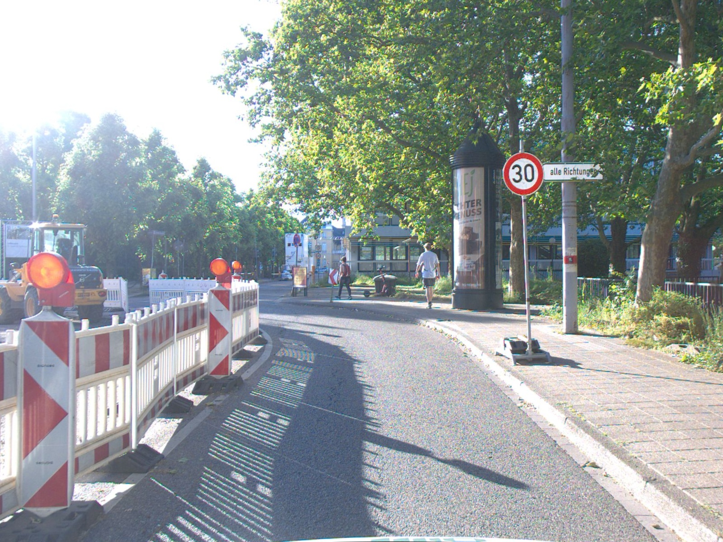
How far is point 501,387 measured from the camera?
908cm

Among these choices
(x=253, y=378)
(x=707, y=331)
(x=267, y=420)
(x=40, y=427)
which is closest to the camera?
(x=40, y=427)

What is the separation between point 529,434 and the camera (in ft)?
21.6

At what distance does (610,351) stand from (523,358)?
4.95 feet

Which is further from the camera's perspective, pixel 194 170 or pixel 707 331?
pixel 194 170

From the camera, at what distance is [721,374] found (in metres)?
8.51

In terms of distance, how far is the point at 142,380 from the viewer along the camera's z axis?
5.71 meters

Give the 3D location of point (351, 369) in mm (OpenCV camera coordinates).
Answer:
(-142, 1355, 10547)

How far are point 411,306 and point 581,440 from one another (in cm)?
1596

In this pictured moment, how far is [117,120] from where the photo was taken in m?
40.4

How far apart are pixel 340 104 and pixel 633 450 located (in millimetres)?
20102

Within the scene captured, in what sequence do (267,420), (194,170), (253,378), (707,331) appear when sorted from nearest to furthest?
1. (267,420)
2. (253,378)
3. (707,331)
4. (194,170)

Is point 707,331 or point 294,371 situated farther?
point 707,331

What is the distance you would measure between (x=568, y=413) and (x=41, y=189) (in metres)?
45.6

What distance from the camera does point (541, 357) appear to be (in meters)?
10.6

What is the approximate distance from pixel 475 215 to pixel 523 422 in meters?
14.5

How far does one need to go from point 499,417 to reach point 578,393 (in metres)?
1.04

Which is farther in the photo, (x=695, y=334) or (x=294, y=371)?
(x=695, y=334)

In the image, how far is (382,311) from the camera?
21.3 meters

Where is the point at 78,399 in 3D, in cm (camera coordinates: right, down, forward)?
(-163, 71, 426)

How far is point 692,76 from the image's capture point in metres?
9.78

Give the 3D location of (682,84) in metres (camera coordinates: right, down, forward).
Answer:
(4.19, -2.32, 9.34)

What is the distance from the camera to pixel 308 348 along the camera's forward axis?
1302 centimetres
